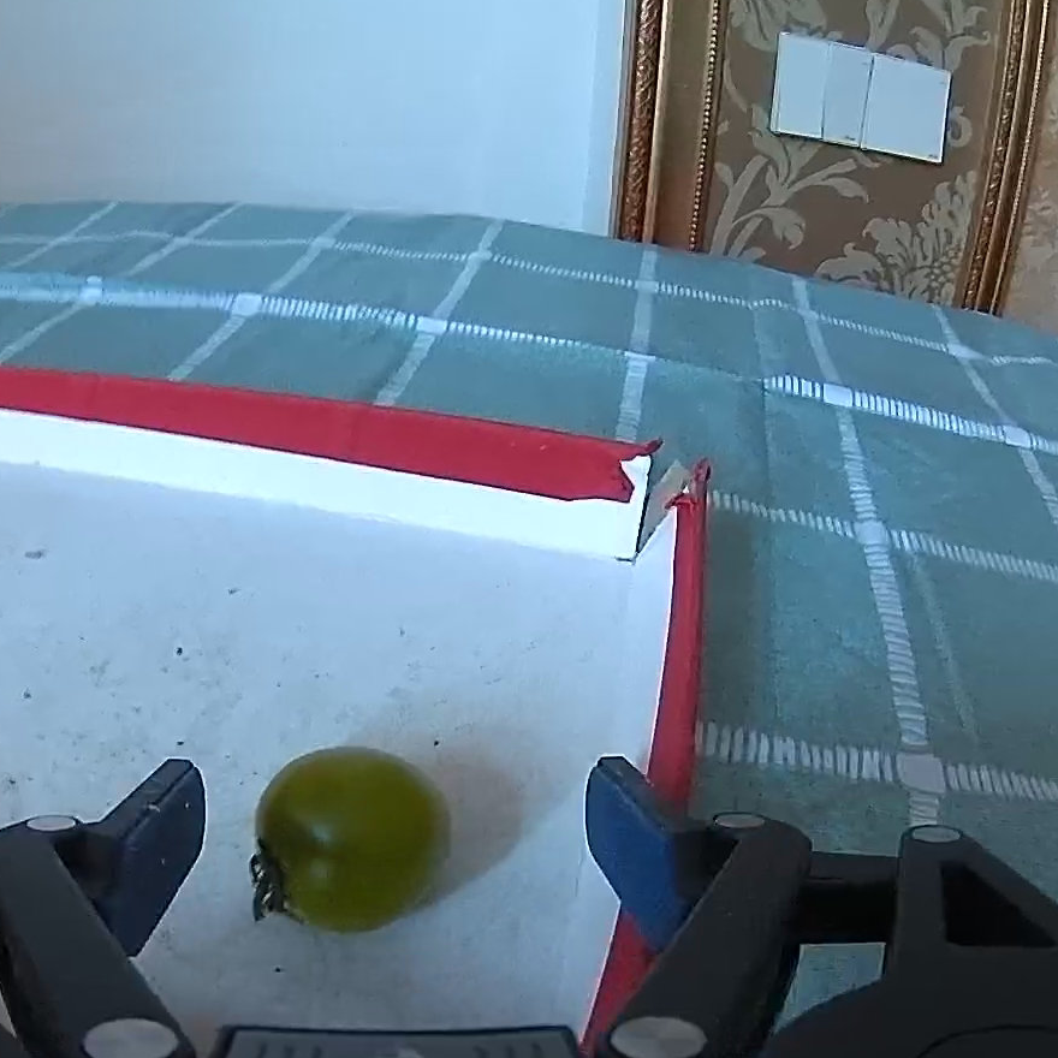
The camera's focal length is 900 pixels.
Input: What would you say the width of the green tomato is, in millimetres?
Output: 35 mm
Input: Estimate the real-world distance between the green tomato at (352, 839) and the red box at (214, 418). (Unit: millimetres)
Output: 158 mm
